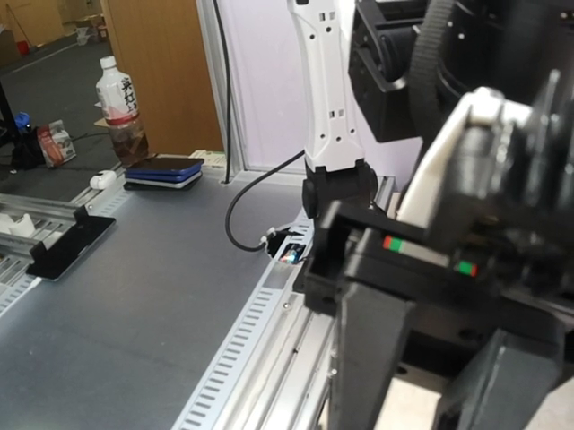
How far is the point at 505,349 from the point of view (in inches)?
4.48

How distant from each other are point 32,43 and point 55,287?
16.561ft

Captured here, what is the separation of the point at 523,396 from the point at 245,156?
0.782 m

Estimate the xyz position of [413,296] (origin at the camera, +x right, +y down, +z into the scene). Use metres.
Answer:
(0.036, 0.022, 0.122)

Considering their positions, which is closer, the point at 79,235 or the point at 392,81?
the point at 392,81

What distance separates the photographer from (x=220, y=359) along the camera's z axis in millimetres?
486

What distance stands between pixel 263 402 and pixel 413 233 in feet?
1.163

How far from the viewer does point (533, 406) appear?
107mm

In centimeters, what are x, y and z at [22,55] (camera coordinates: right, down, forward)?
(-286.4, -177.0, 448.4)

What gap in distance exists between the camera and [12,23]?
166.82 inches

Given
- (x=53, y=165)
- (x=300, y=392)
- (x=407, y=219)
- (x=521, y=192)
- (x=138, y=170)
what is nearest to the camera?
(x=521, y=192)

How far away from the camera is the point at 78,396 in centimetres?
46.0

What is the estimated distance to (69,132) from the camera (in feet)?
10.107

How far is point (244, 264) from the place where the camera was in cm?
61.7

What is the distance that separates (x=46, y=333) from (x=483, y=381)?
0.573 meters

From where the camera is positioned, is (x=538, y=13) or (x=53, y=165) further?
(x=53, y=165)

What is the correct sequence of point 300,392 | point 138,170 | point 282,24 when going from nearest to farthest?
point 300,392 < point 282,24 < point 138,170

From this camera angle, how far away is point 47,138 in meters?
2.852

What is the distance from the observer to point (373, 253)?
0.434 feet

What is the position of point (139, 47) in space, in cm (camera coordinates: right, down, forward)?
(-49.8, -58.6, 149.7)

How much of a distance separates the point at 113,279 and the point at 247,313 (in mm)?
216

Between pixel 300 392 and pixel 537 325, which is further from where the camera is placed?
pixel 300 392

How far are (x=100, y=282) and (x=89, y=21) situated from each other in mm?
5301
